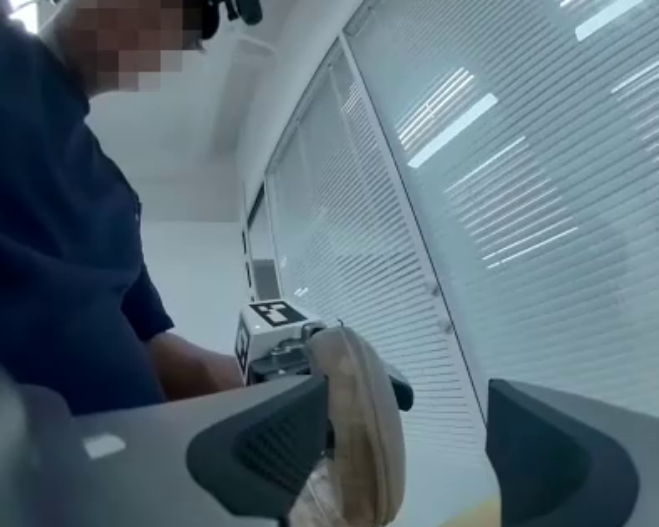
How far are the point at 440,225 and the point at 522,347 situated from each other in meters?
0.335

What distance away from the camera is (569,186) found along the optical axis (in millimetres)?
297

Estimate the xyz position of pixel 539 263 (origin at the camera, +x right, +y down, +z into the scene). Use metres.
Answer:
(0.380, 0.001, 0.357)

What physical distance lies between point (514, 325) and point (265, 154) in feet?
5.978

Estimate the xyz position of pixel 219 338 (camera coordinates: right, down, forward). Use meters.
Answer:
(-0.963, 0.638, 2.182)

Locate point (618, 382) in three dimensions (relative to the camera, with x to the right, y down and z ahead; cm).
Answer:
(46.3, 21.4, 22.2)

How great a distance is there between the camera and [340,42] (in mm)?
932

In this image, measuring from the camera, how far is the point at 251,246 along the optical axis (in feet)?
7.501

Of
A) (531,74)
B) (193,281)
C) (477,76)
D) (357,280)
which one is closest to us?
(531,74)

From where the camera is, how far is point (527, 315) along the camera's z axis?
379 mm

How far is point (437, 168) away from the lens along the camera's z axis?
0.559 meters

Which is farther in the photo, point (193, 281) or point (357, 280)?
point (193, 281)

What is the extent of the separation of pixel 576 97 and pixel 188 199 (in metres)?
2.821

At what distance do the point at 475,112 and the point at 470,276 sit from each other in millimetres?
382

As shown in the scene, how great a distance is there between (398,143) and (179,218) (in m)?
2.312

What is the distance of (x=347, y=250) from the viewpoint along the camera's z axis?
0.934 meters

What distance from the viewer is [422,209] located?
1.996 feet

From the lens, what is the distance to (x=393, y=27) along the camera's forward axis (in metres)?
0.667

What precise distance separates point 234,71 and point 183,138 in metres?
0.890

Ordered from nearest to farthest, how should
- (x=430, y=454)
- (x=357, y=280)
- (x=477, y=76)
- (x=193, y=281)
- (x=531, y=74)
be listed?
(x=531, y=74) < (x=477, y=76) < (x=430, y=454) < (x=357, y=280) < (x=193, y=281)

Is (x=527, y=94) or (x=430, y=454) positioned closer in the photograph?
(x=527, y=94)

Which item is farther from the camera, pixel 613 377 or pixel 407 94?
pixel 407 94

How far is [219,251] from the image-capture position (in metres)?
2.390
